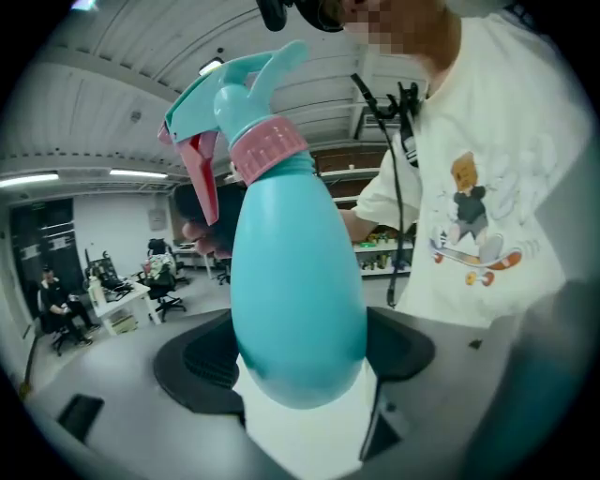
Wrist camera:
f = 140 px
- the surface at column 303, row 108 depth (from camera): 6 feet.
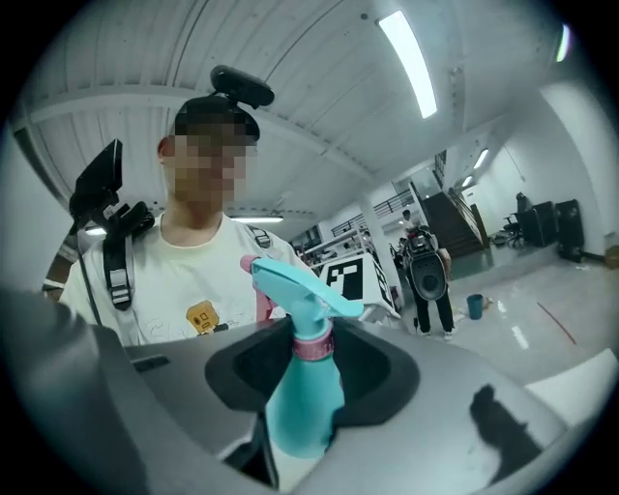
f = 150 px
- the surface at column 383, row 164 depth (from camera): 8 feet.
